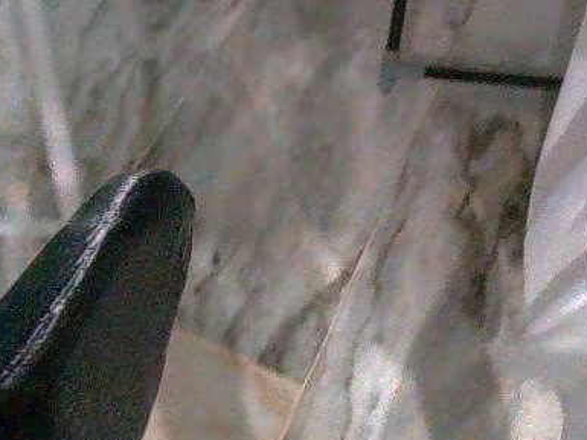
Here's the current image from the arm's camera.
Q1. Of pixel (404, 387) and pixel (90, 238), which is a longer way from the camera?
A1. Pixel (404, 387).

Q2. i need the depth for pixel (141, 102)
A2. 0.800 metres.

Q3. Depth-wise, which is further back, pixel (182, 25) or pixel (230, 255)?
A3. Pixel (182, 25).

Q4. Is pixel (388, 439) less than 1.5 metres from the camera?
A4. Yes.

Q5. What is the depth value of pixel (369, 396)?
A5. 0.677 metres.

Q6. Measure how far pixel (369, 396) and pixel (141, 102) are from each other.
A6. 0.455 metres.

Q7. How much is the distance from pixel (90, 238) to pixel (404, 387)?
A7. 0.647 metres.

